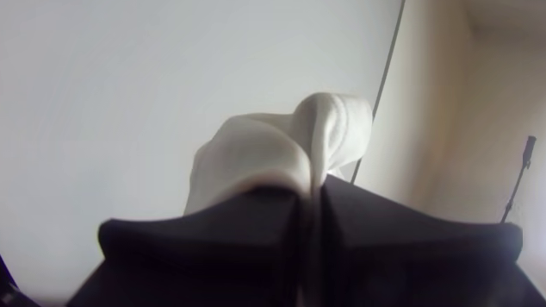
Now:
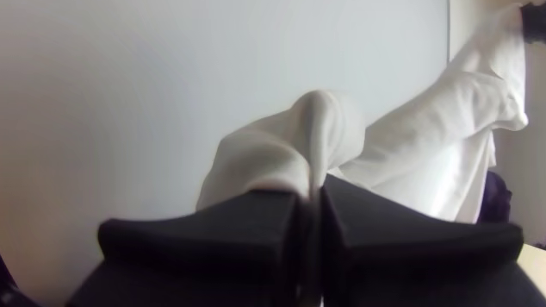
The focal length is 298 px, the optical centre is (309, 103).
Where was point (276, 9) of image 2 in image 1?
[166, 55]
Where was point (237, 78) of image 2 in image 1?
[107, 122]
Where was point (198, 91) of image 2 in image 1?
[66, 129]
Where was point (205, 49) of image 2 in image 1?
[79, 86]
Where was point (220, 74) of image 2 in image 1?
[90, 115]
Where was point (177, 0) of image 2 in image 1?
[62, 26]
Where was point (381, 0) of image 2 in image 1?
[299, 62]
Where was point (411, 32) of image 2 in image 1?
hidden
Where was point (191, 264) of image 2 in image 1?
on the gripper
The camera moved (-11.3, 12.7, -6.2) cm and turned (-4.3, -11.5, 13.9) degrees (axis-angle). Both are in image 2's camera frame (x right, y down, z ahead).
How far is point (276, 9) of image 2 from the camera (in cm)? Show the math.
Match in image 1: (166, 55)
Lens distortion: too large to triangulate
Estimated depth ≈ 61.8 cm
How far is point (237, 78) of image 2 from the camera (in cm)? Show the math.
Match in image 1: (107, 122)
Lens distortion: too large to triangulate
Estimated depth ≈ 58.6 cm
